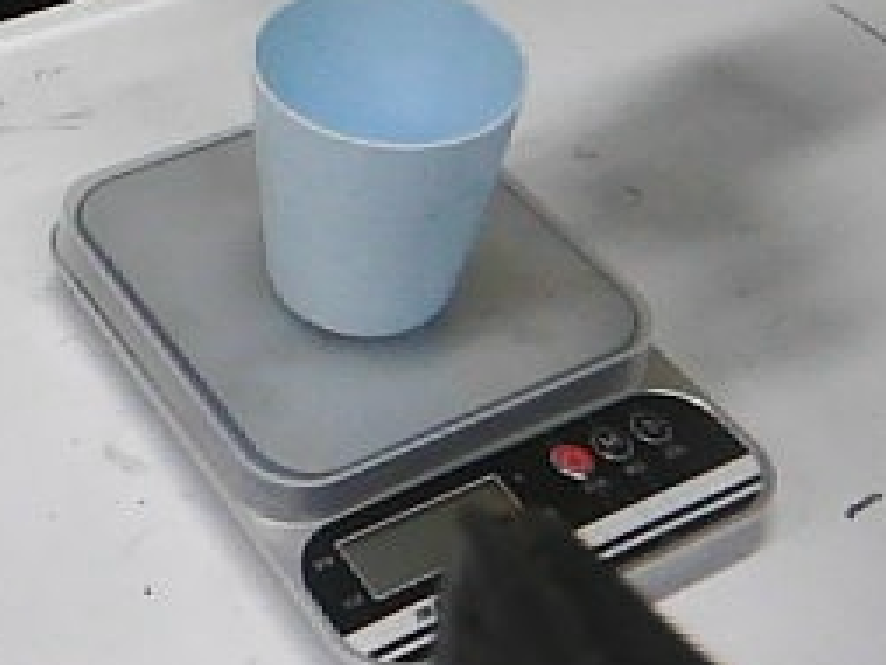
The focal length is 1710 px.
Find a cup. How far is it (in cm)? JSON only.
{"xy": [390, 85], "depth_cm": 50.7}
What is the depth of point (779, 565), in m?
0.49
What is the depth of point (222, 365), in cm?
49.3
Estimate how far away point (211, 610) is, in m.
0.47
